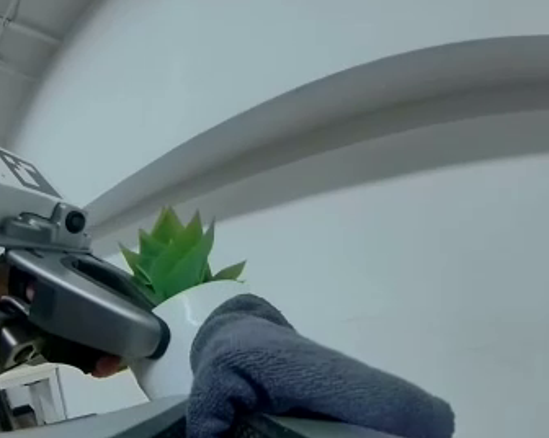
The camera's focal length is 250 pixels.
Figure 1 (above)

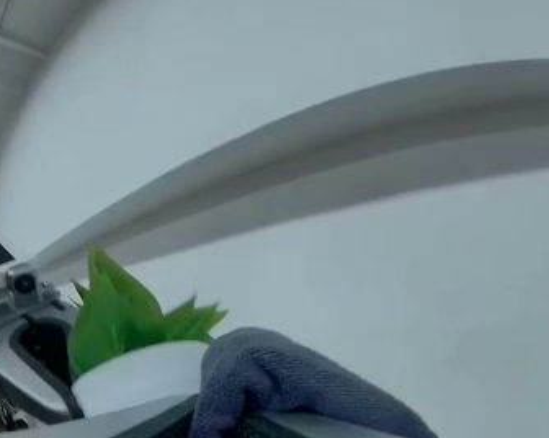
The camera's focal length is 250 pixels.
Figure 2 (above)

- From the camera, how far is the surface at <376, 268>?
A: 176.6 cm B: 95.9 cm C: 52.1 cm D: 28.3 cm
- C: 52.1 cm
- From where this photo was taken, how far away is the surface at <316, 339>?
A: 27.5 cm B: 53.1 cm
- B: 53.1 cm
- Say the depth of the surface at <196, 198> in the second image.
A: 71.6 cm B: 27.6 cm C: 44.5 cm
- A: 71.6 cm
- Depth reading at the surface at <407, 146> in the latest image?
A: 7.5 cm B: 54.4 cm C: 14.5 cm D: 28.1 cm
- B: 54.4 cm
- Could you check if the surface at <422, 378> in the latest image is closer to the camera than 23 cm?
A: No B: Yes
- A: No
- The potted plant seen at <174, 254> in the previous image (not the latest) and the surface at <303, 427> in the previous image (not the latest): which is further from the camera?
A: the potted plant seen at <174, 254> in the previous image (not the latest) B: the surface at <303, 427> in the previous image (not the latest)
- A: the potted plant seen at <174, 254> in the previous image (not the latest)
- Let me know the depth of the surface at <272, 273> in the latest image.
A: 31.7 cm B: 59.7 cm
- B: 59.7 cm
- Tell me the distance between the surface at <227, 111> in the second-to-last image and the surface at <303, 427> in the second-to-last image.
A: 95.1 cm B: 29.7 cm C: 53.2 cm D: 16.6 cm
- C: 53.2 cm
